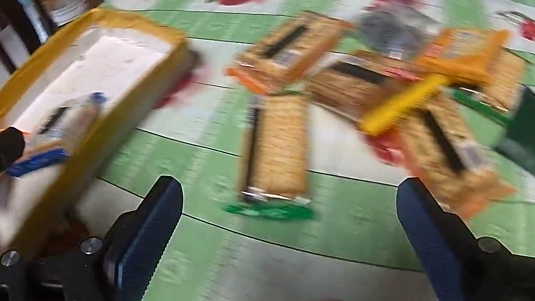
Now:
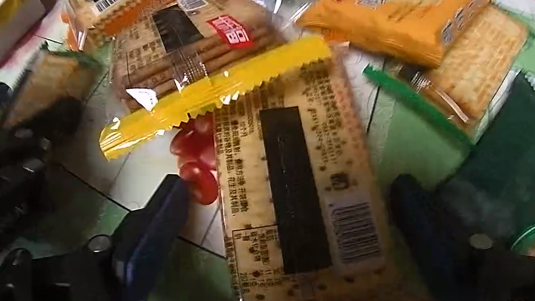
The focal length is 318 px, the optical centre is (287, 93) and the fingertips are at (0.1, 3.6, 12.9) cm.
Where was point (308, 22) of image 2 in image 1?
[417, 70]
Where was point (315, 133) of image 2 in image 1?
[441, 119]
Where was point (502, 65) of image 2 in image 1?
[514, 81]
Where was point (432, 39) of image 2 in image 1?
[484, 71]
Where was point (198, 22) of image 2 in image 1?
[376, 70]
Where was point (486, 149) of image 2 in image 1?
[516, 124]
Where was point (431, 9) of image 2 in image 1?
[479, 57]
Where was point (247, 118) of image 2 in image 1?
[411, 116]
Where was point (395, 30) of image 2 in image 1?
[466, 69]
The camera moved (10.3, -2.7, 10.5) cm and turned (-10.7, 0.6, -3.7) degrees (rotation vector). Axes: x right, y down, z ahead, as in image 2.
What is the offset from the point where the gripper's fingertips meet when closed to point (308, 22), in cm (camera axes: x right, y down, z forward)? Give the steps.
Match in image 1: (417, 70)
Lens distortion: too large to triangulate
Depth by eye ≈ 15.8 cm
Right of the camera = (x - centre x) × depth / focal length = (308 - 287) × 15.8 / 318 = 1.0 cm
Down from the camera = (y - centre y) × depth / focal length = (22 - 93) × 15.8 / 318 = -3.5 cm
From the fingertips = (right, down, depth) - fingertips = (1.0, -3.5, 15.8) - (0.1, 3.6, 12.9) = (0.9, -7.1, 2.9) cm
Between the fingers? no
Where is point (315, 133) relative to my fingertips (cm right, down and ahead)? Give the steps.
Match in image 1: (441, 119)
Lens distortion: too large to triangulate
Depth by eye ≈ 11.1 cm
Right of the camera = (x - centre x) × depth / focal length = (315 - 287) × 11.1 / 318 = 1.0 cm
Down from the camera = (y - centre y) × depth / focal length = (133 - 93) × 11.1 / 318 = 1.4 cm
From the fingertips = (right, down, depth) - fingertips = (1.0, 1.4, 11.1) - (0.1, 3.6, 12.9) = (0.9, -2.2, -1.8) cm
Between the fingers? no
